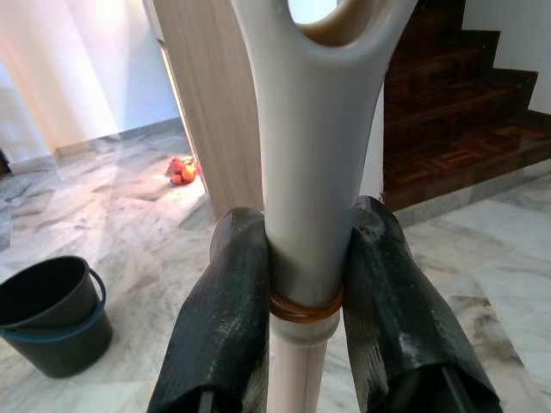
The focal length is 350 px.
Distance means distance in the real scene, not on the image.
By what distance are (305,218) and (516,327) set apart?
43.64 inches

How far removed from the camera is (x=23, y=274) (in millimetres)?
1047

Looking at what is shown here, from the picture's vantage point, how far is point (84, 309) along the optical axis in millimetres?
971

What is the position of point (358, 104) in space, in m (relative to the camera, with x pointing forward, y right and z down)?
(0.064, 0.014, -0.018)

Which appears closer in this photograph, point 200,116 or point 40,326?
point 40,326

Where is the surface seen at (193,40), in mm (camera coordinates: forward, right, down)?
(1228, -305, -577)

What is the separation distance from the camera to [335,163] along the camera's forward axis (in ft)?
0.225

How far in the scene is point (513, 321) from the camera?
946mm

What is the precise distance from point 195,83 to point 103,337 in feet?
2.980

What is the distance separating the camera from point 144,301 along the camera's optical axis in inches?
48.87

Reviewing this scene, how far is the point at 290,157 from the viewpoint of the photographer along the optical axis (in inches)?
2.61

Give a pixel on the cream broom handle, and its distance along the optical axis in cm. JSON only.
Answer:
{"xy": [310, 198], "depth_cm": 7.1}

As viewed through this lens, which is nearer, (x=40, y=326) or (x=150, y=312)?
(x=40, y=326)

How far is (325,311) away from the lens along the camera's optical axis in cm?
9.0

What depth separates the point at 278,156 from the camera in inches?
2.66

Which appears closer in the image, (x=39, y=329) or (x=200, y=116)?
(x=39, y=329)
